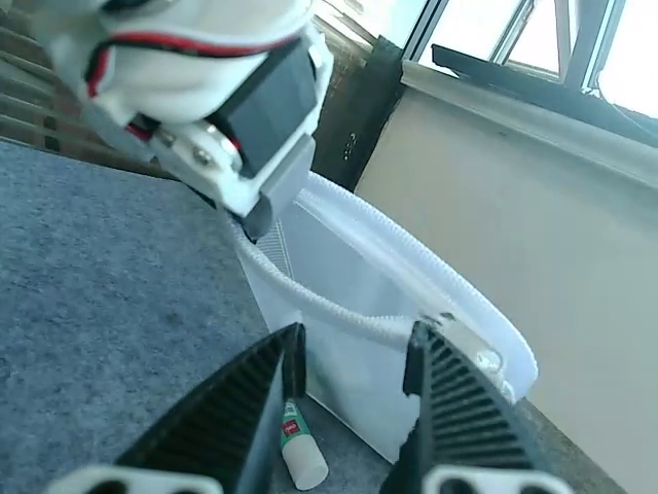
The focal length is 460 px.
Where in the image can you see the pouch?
[380,277]

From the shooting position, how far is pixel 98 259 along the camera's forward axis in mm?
397

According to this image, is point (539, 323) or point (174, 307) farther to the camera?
point (539, 323)

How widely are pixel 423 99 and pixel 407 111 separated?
36mm

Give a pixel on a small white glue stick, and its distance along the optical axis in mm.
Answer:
(298, 459), 282 mm

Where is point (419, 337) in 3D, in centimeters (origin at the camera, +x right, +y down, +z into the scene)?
(2.0, 2.3, 12.2)

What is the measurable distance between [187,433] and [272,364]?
2.8 cm

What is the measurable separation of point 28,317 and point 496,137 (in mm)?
523

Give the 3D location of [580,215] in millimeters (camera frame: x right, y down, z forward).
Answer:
(253, -34, 496)

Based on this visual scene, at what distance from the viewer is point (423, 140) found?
0.693 m

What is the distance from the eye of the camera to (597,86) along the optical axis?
623mm

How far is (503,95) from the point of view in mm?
565

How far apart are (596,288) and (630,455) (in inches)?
6.34

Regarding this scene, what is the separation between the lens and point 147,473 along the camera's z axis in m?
0.074

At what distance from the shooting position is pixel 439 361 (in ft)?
0.362

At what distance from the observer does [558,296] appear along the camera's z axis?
511 mm

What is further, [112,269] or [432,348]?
[112,269]

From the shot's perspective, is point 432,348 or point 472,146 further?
point 472,146

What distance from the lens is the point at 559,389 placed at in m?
0.500
